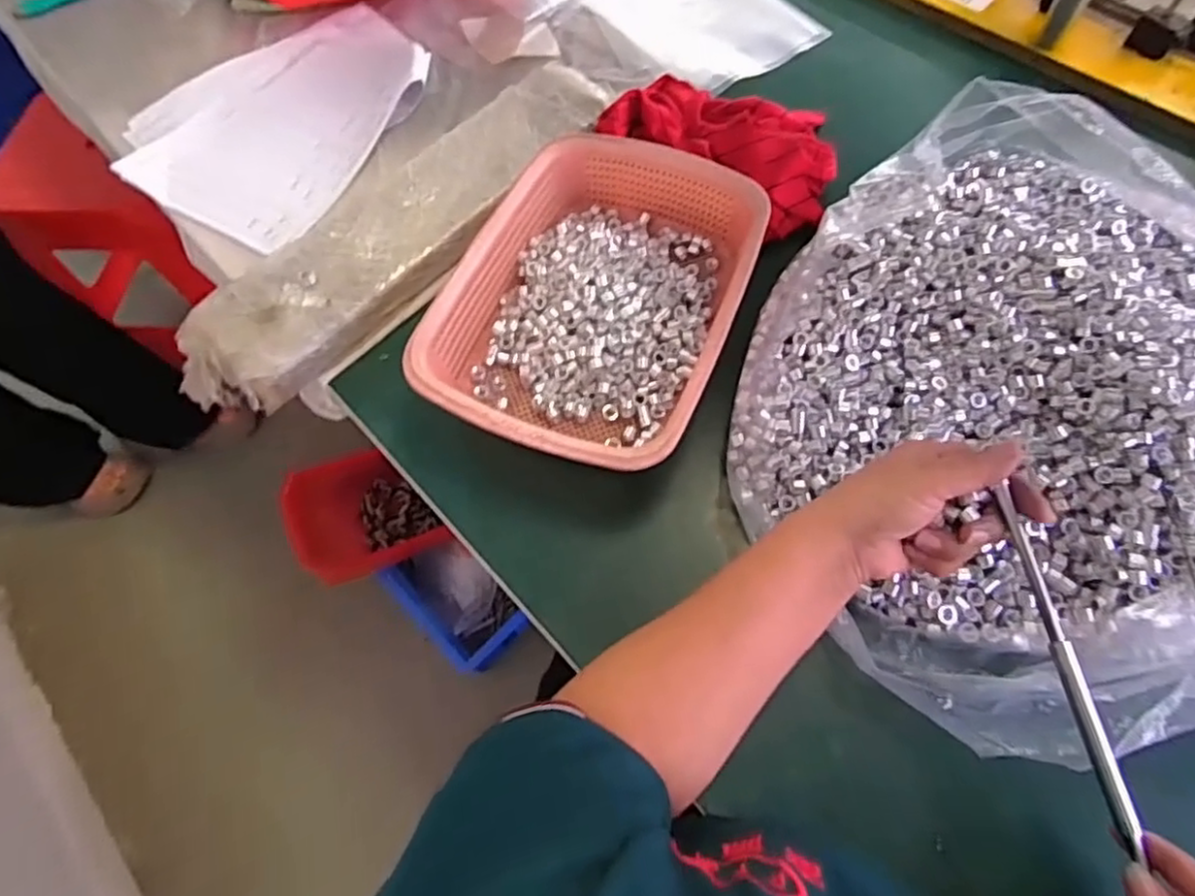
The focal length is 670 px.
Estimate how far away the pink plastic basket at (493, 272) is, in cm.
56.7
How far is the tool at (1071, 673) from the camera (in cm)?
38.2
